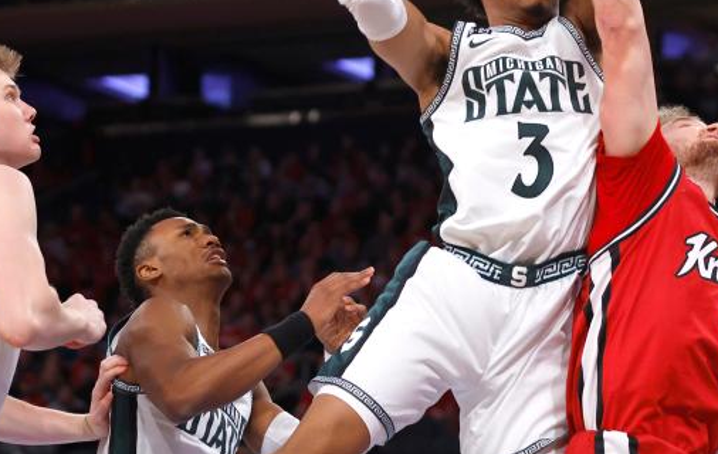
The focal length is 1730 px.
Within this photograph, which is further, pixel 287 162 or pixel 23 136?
pixel 287 162

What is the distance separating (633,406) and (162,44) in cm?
1983

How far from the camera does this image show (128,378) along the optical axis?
569cm

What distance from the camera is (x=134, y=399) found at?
5740 millimetres

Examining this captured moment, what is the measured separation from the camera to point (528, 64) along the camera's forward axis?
497 centimetres

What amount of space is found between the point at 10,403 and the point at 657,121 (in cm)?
220

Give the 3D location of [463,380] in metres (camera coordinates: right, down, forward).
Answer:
(0.29, 0.43, 4.80)

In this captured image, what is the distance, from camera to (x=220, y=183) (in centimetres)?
2199

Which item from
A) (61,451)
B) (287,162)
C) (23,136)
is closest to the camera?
(23,136)

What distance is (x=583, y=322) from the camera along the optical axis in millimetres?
4744

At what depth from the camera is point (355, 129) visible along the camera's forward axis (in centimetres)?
2201

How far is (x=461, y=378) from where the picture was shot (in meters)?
4.78

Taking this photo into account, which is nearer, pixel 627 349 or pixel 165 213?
pixel 627 349

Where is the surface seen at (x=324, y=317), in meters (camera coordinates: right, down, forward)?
(-0.11, 0.28, 5.42)

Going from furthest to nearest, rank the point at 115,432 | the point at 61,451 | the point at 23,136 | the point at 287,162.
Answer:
the point at 287,162, the point at 61,451, the point at 115,432, the point at 23,136

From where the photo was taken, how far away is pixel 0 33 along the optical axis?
2277 cm

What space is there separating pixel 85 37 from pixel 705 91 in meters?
8.14

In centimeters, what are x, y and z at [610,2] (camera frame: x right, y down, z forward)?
(69, -62, 469)

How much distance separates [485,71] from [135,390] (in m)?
1.64

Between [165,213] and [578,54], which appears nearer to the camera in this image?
[578,54]

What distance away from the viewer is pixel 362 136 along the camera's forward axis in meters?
21.9

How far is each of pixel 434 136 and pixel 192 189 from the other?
1708cm

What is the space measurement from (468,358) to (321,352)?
13.0m
